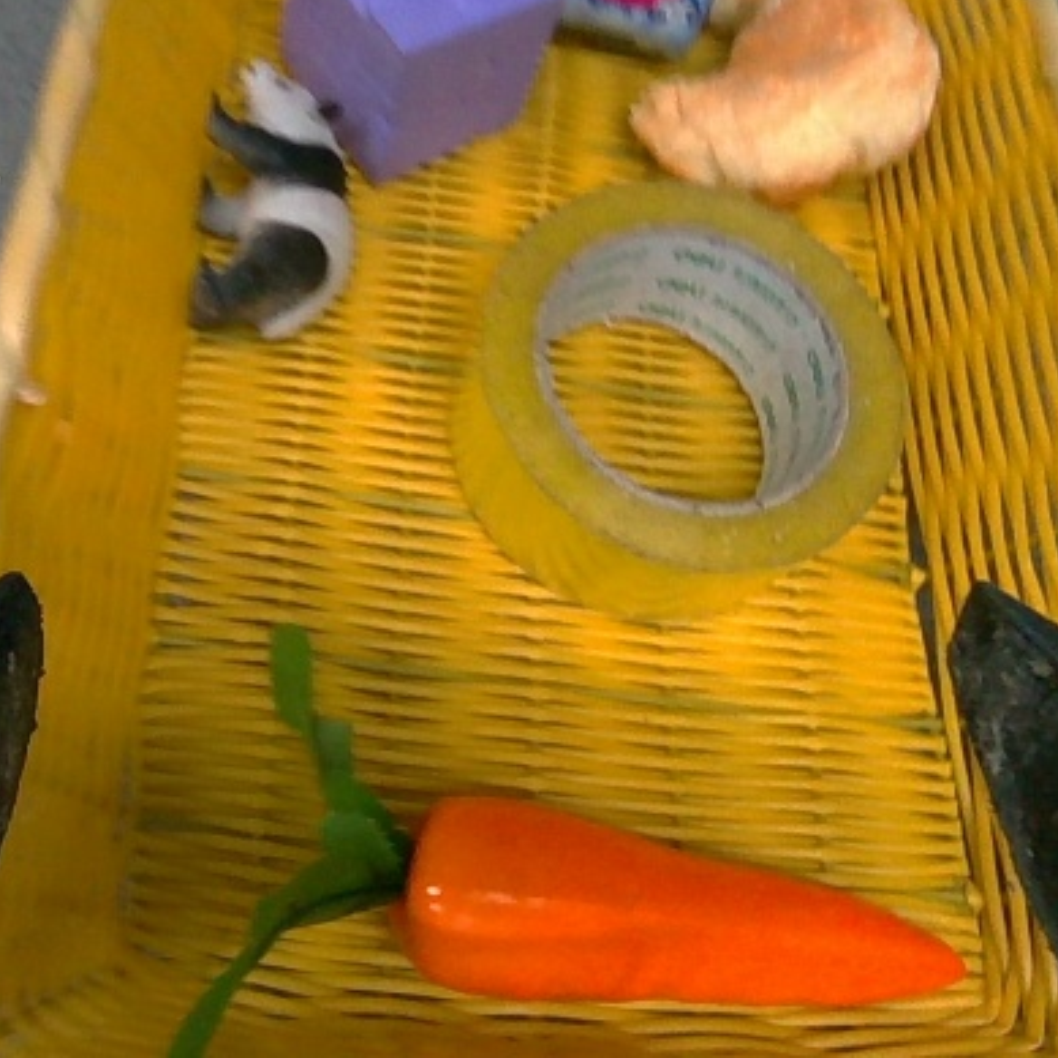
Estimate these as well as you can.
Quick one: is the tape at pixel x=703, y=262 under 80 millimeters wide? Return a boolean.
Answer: False
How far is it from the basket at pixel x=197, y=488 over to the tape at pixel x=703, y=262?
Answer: 15.0 centimeters.
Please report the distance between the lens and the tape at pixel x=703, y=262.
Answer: 29.7 centimeters.
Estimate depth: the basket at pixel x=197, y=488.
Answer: 29.2 centimeters.
